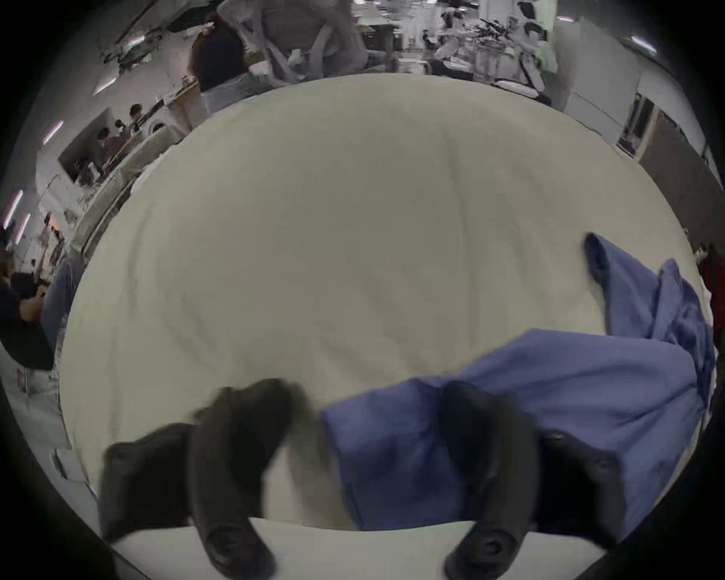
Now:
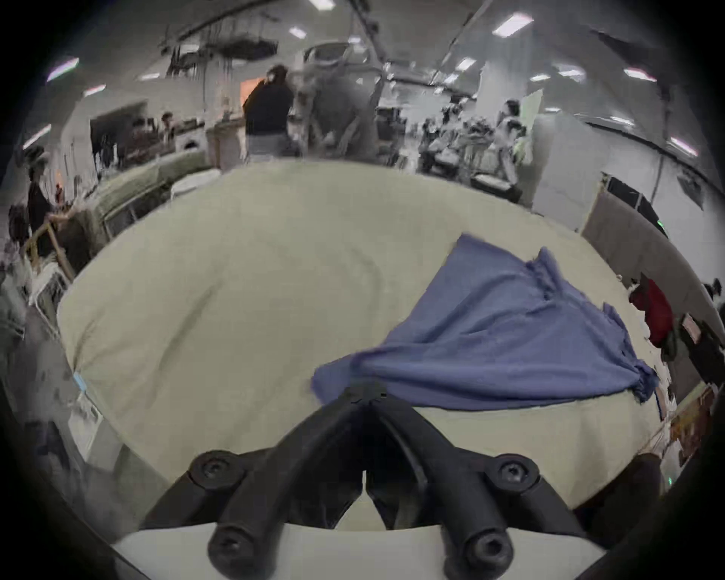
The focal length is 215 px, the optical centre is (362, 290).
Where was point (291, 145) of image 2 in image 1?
[258, 82]
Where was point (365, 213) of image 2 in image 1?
[331, 147]
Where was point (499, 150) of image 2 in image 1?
[519, 53]
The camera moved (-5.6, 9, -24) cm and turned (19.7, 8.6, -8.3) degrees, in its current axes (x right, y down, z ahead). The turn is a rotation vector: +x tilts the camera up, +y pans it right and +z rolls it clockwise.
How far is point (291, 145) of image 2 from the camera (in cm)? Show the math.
In image 1: (258, 82)
Lens distortion: too large to triangulate
Depth by eye ≈ 123.0 cm
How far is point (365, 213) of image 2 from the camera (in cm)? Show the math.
In image 1: (331, 147)
Lens distortion: too large to triangulate
Depth by eye ≈ 47.6 cm
